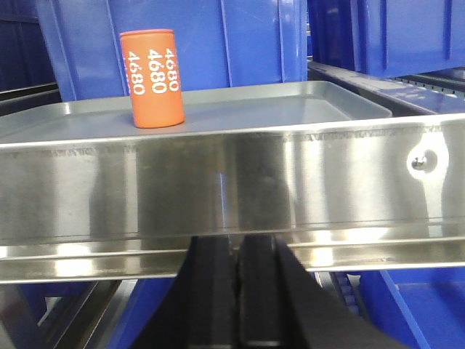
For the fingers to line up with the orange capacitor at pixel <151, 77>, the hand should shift 7 cm left.
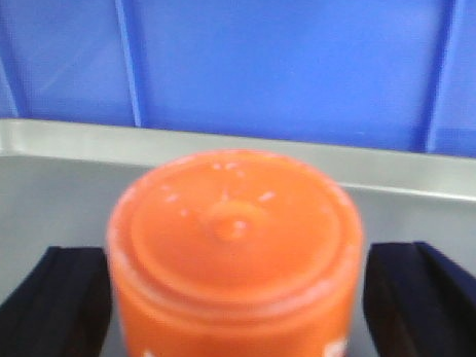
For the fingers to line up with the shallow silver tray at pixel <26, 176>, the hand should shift 10 cm left.
